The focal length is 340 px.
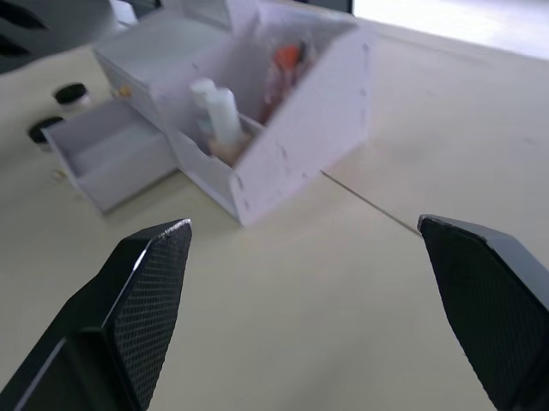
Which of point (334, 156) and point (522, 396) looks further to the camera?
point (334, 156)

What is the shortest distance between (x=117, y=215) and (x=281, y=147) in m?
0.203

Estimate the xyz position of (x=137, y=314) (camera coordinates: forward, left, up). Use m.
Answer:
(0.064, 0.026, -0.022)

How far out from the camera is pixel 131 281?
63 millimetres

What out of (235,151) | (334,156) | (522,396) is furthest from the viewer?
(334,156)

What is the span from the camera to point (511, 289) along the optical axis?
0.205 ft

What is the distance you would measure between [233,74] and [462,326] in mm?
341

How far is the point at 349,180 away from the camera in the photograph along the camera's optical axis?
14.57 inches

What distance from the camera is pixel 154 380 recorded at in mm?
70

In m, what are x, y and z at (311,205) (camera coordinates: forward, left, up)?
(0.351, -0.041, -0.005)

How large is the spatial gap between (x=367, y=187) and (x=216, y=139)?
0.165 metres

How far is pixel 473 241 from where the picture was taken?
2.92 inches

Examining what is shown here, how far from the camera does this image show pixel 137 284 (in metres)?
0.065

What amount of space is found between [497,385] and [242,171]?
245 millimetres

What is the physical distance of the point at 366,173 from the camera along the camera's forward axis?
374 millimetres

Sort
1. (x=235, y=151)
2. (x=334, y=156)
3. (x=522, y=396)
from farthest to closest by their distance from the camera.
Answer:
(x=334, y=156) > (x=235, y=151) > (x=522, y=396)

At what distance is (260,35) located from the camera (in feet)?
1.193

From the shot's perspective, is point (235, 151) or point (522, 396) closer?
point (522, 396)

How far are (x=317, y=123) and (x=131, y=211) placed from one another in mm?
225

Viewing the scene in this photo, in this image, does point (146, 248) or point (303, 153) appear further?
point (303, 153)

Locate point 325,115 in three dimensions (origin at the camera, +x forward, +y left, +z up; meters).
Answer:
(0.328, -0.052, 0.083)

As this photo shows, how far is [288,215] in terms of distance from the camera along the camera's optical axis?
34.4 cm

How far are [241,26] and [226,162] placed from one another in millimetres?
148
